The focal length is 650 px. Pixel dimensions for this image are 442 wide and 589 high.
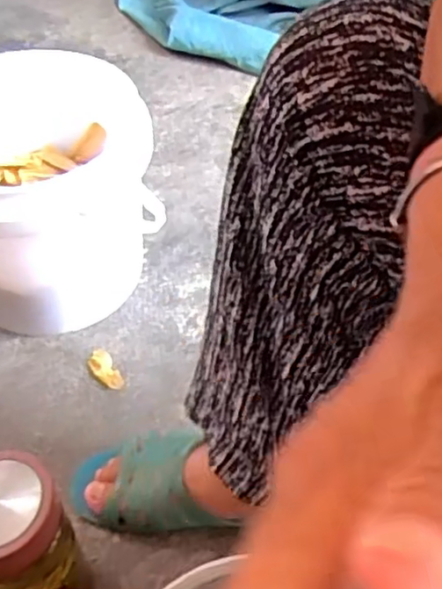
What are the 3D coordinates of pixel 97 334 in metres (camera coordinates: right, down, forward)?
(-0.136, 0.043, 0.729)

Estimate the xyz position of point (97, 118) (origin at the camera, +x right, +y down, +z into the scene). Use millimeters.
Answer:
(-146, -207, 738)

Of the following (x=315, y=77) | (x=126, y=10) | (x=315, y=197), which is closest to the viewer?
(x=315, y=77)

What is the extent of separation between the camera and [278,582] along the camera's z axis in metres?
0.13

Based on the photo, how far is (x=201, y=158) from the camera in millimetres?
927

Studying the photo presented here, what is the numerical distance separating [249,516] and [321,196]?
0.31m

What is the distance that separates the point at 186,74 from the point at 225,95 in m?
0.10

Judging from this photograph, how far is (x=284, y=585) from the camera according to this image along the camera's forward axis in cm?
13.0

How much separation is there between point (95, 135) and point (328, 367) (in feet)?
1.53

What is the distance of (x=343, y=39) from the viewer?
0.29m

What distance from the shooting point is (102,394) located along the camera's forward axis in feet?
2.24

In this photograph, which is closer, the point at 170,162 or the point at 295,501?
the point at 295,501

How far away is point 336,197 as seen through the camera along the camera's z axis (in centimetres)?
33.0

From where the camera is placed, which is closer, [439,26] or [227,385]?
[439,26]

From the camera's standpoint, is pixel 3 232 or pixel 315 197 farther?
pixel 3 232

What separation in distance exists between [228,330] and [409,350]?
30.5 centimetres

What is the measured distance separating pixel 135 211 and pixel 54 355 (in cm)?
18.8

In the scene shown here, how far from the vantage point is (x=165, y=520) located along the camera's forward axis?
0.57 metres

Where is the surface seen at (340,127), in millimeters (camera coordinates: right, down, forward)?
(58, -81, 306)

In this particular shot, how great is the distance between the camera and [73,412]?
2.205 ft

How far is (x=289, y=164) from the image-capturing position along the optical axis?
1.098 ft

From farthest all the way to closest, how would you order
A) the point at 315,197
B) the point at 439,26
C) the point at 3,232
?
1. the point at 3,232
2. the point at 315,197
3. the point at 439,26
